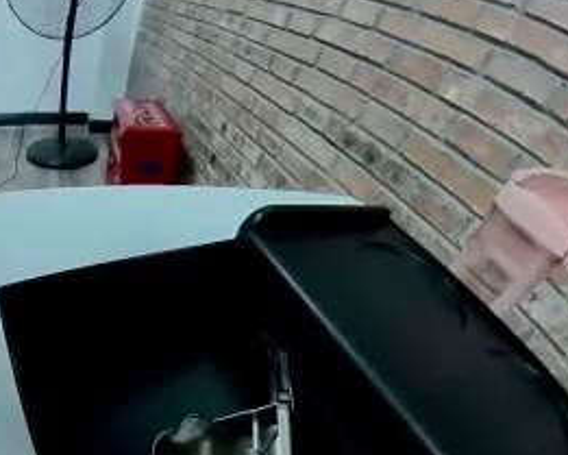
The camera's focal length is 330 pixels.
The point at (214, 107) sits 115.9cm from the camera.
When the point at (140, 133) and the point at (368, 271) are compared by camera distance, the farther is the point at (140, 133).
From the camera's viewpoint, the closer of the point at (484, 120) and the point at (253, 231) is the point at (253, 231).
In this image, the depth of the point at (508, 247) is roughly 25.4cm.
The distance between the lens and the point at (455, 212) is 50.6cm.
